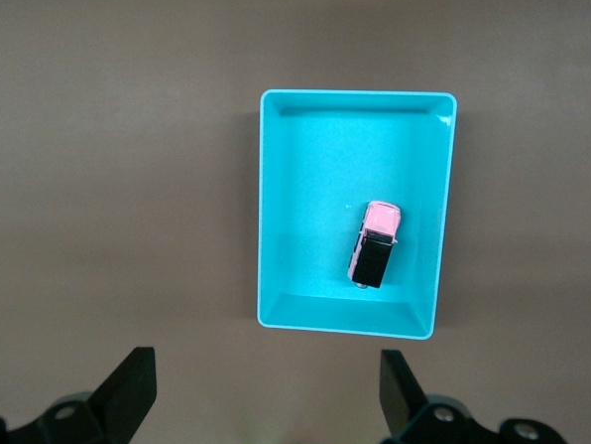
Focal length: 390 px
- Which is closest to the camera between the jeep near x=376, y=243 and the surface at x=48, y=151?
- the jeep near x=376, y=243
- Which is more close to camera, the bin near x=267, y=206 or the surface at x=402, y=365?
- the surface at x=402, y=365
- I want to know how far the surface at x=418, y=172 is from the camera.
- 57.3 cm
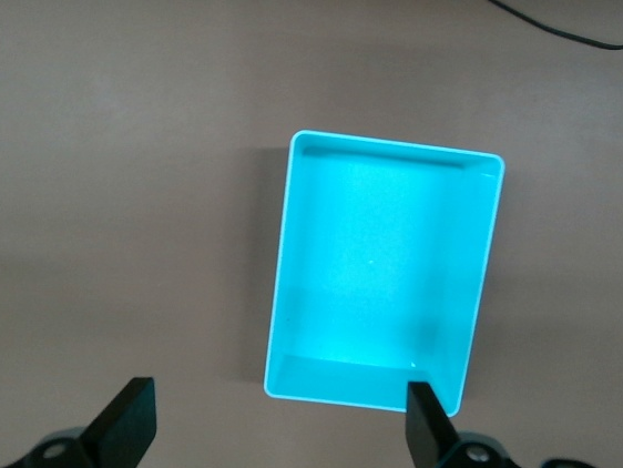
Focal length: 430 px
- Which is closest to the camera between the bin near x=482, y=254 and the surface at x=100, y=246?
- the bin near x=482, y=254
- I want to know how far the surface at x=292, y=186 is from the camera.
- 51.8 cm
